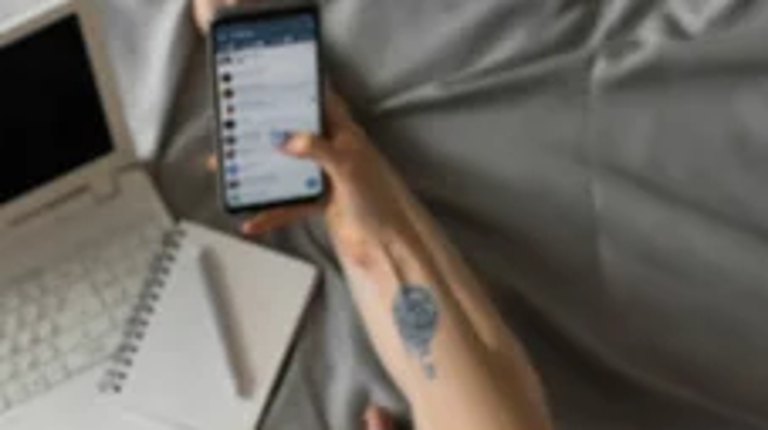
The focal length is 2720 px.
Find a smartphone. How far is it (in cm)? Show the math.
Position in the image: (265, 103)
Edges: (262, 208), (268, 1)
Size in the image = √((268 - 262)² + (208 - 1)²) = 207 px
True size ≈ 15.2 cm
Distance = focal length × true size / size in the image = 2720 × 15.2 / 207 = 199.7 cm
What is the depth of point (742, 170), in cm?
204.0
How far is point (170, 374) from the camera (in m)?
2.01
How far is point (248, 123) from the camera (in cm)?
200.0
